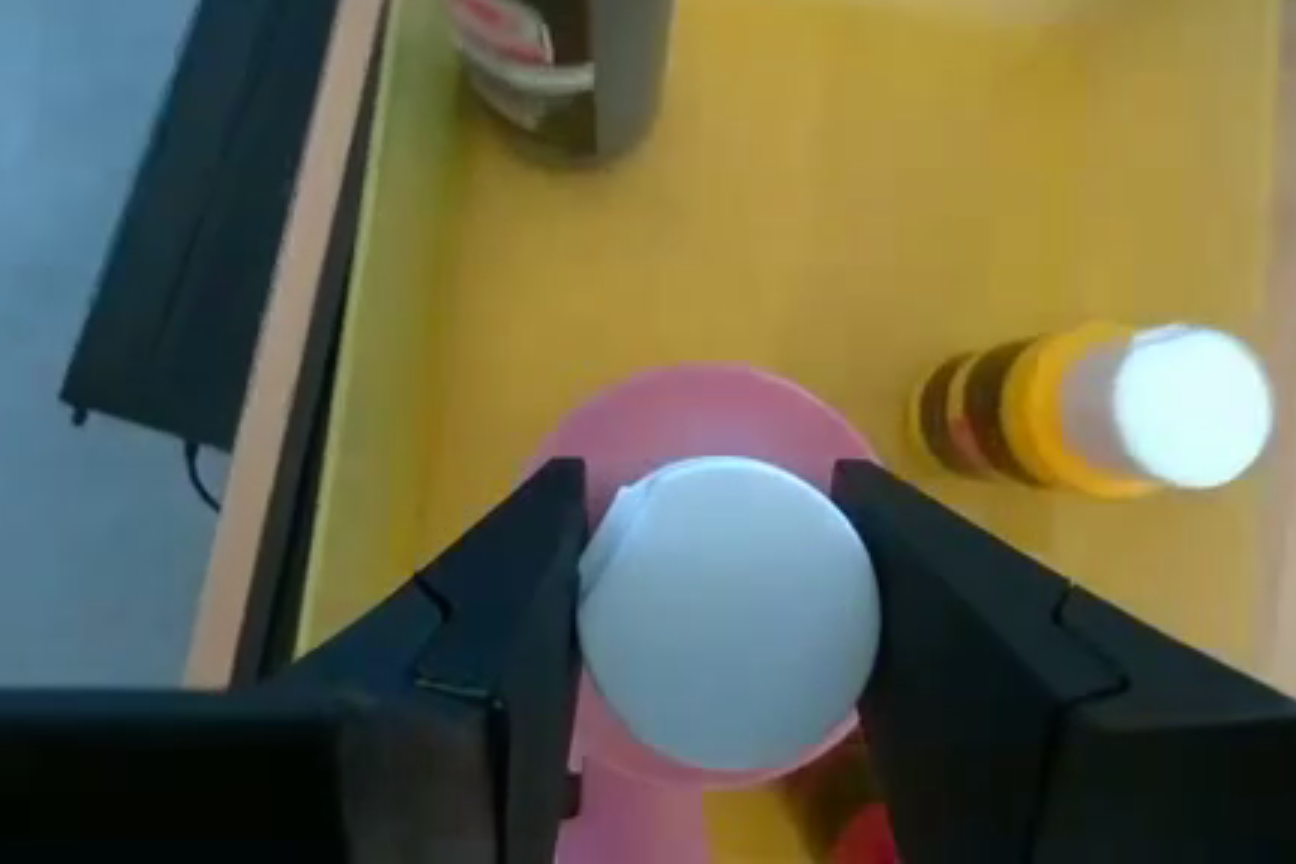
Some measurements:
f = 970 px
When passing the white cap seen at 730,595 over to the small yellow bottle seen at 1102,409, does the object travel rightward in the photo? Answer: yes
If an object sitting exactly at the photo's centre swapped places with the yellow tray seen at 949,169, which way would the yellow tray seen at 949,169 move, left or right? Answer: left
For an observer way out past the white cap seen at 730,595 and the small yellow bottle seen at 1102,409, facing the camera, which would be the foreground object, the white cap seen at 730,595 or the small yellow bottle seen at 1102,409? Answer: the small yellow bottle
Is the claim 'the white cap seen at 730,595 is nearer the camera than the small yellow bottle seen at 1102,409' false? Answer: no
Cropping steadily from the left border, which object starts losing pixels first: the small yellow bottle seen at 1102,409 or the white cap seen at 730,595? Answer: the white cap
